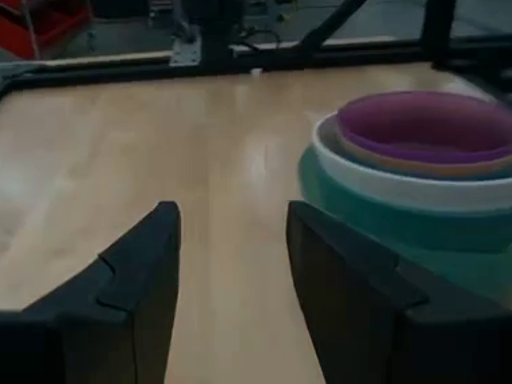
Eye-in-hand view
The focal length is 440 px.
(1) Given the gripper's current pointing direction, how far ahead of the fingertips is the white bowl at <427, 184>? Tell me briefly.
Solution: About 12.0 centimetres along the axis.
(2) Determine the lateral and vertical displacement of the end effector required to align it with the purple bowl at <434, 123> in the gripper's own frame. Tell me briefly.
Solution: It's 17.0 centimetres to the right and 4.4 centimetres down.
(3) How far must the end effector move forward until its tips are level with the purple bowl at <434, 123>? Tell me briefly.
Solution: 22.5 centimetres ahead.
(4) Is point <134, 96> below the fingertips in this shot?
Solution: No.
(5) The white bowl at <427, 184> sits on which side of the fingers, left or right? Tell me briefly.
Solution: My answer: right.
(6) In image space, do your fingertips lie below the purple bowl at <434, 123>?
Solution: Yes.
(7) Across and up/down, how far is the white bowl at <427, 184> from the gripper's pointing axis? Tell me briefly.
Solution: It's 11.5 centimetres to the right and 4.6 centimetres down.
